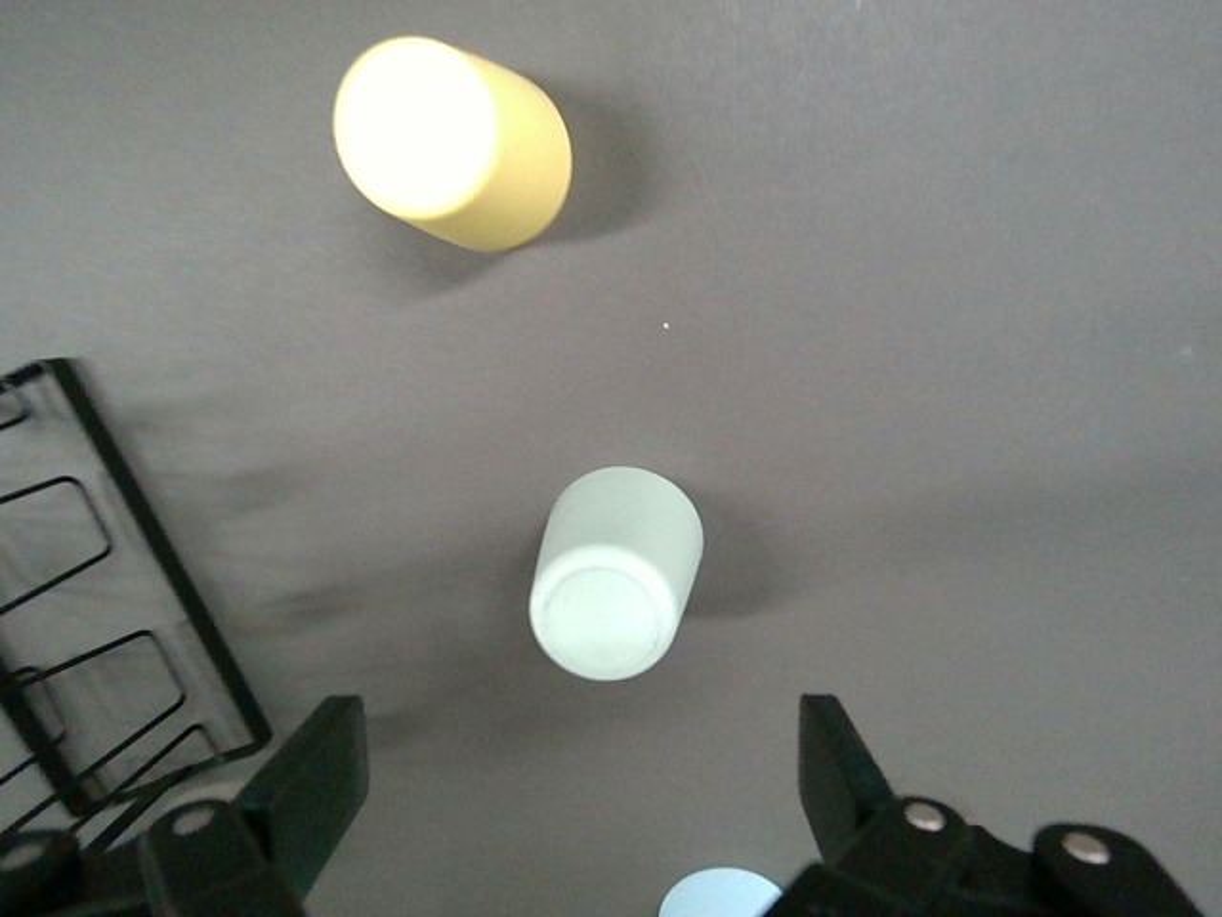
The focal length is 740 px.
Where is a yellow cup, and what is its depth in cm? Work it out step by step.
Position in the image: (451, 142)
Opposite edges: (415, 224), (488, 62)
Size in pixels = √((488 − 415)² + (224 − 62)²) = 178 px
Real size ≈ 6.1 cm
Depth = focal length × real size / size in pixels = 740 × 6.1 / 178 = 25.4 cm
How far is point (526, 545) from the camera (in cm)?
36.5
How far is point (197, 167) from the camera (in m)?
0.332
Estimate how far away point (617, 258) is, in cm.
32.7
